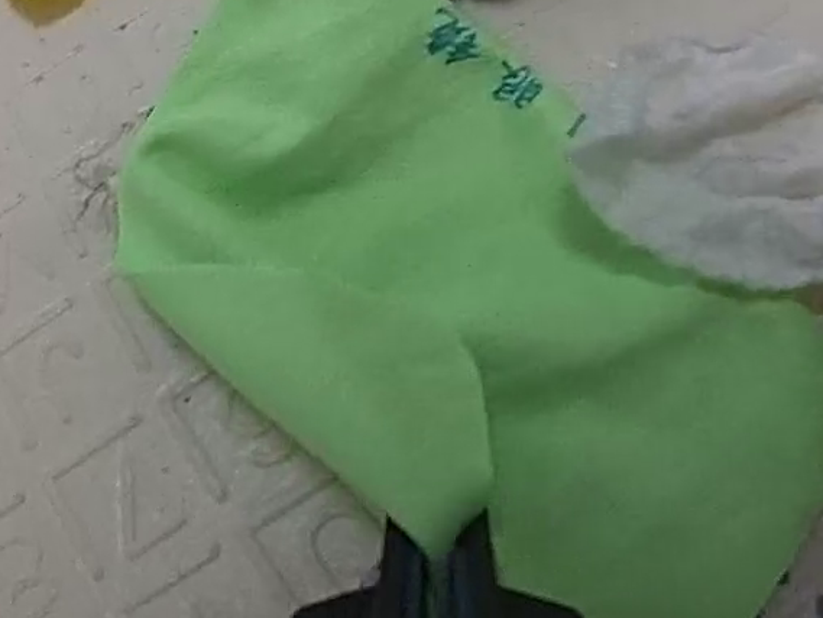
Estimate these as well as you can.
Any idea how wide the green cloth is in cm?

5.8

